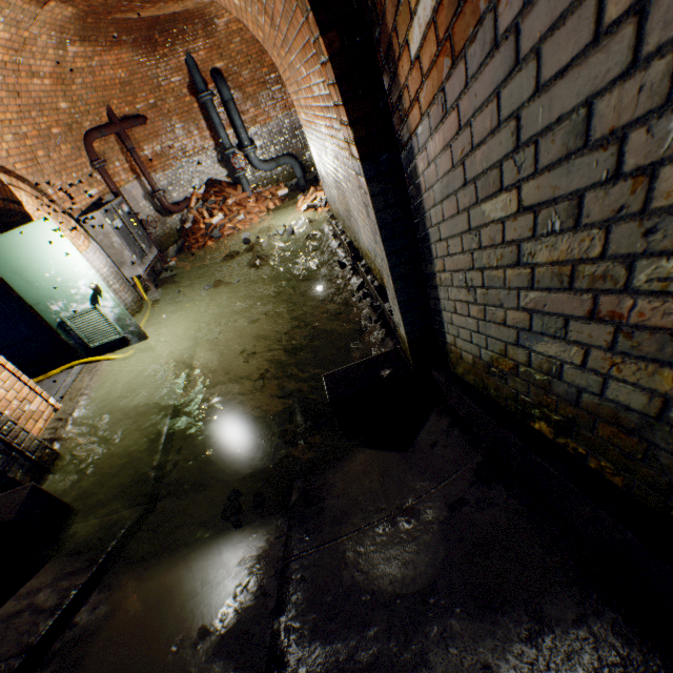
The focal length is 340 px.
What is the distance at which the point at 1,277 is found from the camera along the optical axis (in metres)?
4.62

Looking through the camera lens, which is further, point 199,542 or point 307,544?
point 199,542

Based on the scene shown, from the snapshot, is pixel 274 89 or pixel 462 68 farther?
pixel 274 89

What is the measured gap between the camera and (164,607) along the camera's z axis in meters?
2.15

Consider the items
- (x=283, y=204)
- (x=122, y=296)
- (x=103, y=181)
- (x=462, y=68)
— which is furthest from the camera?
(x=283, y=204)

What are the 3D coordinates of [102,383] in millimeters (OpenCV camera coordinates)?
(-3487, 697, 5016)

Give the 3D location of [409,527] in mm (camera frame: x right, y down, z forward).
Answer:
(385, 1005, 1771)

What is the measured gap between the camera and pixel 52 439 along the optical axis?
418 centimetres

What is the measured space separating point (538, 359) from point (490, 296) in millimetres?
327

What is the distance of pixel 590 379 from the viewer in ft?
3.28

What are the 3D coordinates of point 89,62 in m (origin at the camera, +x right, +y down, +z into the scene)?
(-4.69, -5.22, 6.41)

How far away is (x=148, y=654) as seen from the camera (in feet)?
6.10

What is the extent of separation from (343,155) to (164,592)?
3.90m

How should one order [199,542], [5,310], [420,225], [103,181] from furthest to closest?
[103,181] → [5,310] → [199,542] → [420,225]

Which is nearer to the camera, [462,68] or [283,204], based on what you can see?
[462,68]

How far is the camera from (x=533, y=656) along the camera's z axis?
1.01 meters

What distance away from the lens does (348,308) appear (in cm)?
470

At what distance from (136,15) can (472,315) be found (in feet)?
27.7

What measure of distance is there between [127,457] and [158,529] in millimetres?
1270

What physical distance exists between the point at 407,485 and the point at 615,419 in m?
1.33

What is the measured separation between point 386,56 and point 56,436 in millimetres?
5219

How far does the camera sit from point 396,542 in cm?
175

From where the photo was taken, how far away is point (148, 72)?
7699 millimetres
